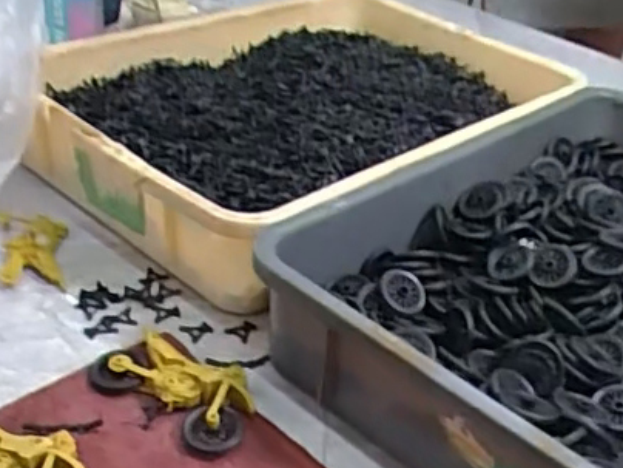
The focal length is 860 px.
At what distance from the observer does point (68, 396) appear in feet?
1.88

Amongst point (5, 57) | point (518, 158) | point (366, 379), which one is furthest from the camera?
point (518, 158)

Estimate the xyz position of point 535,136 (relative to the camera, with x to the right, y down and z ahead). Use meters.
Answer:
(0.217, -0.094, 0.825)

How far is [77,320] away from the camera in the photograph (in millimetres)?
647

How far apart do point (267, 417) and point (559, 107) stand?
1.502 ft

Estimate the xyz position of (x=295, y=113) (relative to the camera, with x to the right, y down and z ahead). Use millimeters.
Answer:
(-16, -118, 842)

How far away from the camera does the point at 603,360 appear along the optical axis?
596mm

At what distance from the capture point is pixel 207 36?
0.96m

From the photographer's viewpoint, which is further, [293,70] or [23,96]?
[293,70]

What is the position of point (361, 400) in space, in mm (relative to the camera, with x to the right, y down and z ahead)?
(33, 110, 564)

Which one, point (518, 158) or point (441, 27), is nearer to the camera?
point (518, 158)

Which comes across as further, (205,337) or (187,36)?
(187,36)

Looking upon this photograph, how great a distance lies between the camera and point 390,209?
689 mm

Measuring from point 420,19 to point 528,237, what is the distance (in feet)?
1.43

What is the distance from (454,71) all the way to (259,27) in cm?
23.1

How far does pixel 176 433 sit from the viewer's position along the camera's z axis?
1.802ft

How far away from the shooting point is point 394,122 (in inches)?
33.21

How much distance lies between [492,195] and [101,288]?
33.7 cm

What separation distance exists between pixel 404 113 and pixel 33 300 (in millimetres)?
402

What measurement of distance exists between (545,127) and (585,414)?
366 mm

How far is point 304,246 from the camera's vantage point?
2.074 feet

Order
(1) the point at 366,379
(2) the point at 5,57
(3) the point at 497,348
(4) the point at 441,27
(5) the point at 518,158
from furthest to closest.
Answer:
(4) the point at 441,27 > (5) the point at 518,158 > (2) the point at 5,57 > (3) the point at 497,348 > (1) the point at 366,379

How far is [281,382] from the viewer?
0.61 metres
